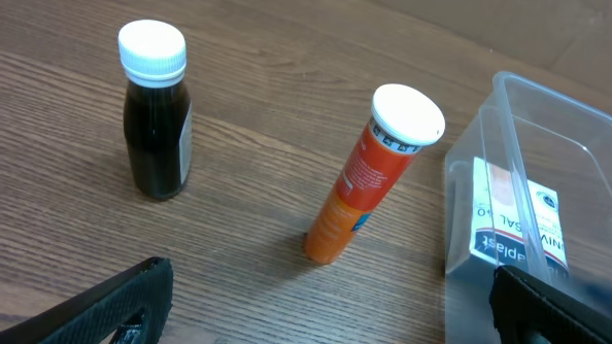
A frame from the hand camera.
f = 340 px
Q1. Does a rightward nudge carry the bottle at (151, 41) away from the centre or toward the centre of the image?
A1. toward the centre

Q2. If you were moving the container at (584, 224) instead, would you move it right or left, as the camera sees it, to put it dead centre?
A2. left

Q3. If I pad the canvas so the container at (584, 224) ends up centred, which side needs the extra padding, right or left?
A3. right

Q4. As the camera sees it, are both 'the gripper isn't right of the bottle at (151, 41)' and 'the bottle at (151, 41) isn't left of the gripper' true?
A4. no

